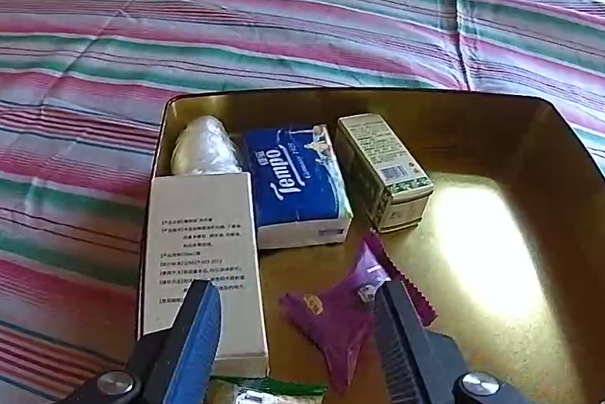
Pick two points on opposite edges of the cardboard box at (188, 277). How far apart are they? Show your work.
True size ≈ 5.1 cm
Edge pixels: (143, 280), (259, 274)
Size in the image = sqrt((259 - 143)^2 + (280 - 274)^2) = 116 px
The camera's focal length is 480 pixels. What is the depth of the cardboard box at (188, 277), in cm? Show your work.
Depth = focal length * true size / size in the image = 480 * 5.1 / 116 = 21.1 cm
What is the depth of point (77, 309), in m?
0.237
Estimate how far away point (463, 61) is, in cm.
45.1
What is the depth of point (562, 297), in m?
0.267
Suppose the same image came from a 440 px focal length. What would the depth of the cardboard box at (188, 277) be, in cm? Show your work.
Depth = focal length * true size / size in the image = 440 * 5.1 / 116 = 19.3 cm
